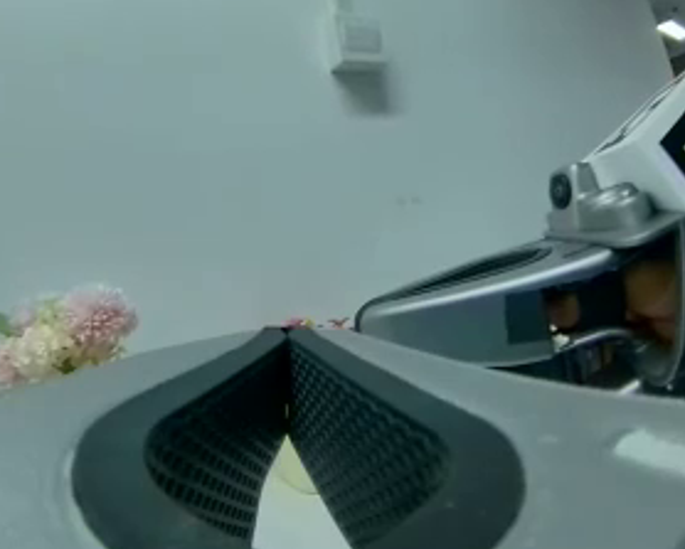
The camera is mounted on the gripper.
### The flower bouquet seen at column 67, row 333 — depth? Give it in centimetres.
26.0 centimetres

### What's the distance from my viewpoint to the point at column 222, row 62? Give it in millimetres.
445 millimetres

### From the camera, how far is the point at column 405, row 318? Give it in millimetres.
159 millimetres

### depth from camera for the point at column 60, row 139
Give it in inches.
14.3 inches

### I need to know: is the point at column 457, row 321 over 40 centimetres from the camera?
No

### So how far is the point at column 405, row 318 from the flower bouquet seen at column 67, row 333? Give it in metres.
0.261 metres

